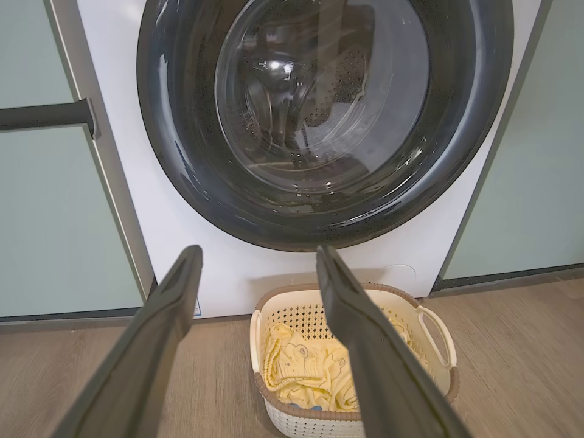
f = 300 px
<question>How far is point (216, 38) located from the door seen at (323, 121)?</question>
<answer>About 19.1 centimeters</answer>
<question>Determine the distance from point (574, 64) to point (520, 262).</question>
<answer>About 43.4 centimeters</answer>
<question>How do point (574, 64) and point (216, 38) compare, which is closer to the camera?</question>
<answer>Point (216, 38)</answer>
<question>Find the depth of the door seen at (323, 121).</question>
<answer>About 46.2 centimeters</answer>
